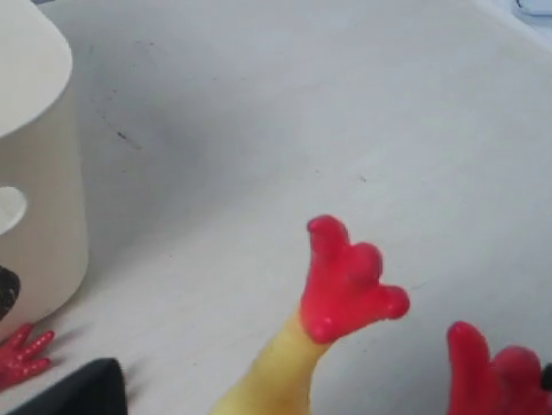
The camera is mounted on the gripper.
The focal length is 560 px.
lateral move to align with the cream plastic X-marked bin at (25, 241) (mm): 139 to the left
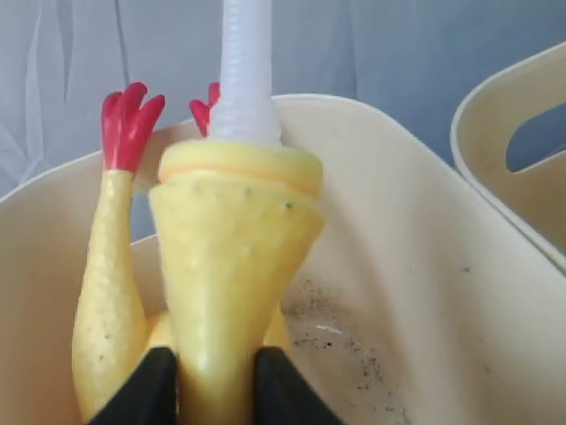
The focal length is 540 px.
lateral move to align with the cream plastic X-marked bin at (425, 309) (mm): 78 to the right
